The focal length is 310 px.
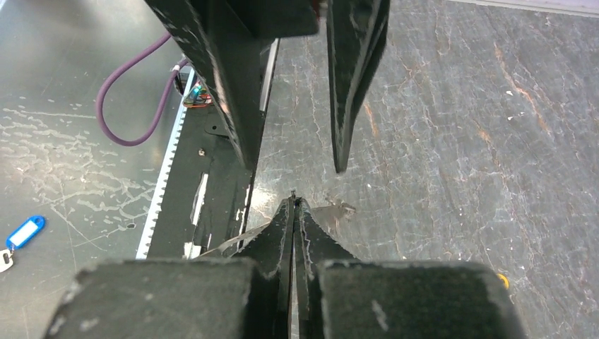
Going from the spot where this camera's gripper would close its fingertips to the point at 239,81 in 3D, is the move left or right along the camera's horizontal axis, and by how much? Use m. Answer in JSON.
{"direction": "left", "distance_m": 0.028}

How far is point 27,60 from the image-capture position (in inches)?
18.64

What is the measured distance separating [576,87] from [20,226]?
33.28 inches

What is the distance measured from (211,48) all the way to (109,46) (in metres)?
0.47

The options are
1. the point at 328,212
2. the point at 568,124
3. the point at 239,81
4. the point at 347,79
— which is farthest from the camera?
the point at 568,124

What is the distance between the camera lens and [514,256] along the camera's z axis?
0.40 metres

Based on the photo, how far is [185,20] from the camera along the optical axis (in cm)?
12.3

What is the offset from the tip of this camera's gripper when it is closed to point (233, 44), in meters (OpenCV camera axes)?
(-0.030, -0.079, 0.001)

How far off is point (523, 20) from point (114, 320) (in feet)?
2.35

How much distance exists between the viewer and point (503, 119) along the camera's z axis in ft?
1.55

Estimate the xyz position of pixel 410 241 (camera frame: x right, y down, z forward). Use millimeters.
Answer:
(150, 95, 406)

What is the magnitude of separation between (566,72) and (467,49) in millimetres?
166

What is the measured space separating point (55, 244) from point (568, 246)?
0.68 metres

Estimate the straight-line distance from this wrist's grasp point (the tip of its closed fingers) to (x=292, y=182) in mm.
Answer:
277

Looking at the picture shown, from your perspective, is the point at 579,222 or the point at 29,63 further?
the point at 29,63

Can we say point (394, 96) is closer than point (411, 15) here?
Yes

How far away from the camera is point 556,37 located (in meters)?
0.53

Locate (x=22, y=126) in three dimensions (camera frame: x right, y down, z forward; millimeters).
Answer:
(-398, -63, 437)

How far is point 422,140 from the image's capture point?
0.46 m

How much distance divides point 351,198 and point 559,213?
0.29m

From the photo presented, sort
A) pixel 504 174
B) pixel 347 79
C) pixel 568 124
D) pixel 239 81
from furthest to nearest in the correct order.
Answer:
1. pixel 568 124
2. pixel 504 174
3. pixel 239 81
4. pixel 347 79

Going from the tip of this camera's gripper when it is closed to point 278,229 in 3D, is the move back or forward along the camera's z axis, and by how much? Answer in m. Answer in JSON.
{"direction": "back", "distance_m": 0.047}

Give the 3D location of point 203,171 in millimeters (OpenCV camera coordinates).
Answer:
(-131, 2, 422)

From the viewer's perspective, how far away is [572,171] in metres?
0.45

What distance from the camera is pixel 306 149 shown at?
1.456ft

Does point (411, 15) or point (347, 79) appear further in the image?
point (411, 15)

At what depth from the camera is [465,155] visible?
449 millimetres
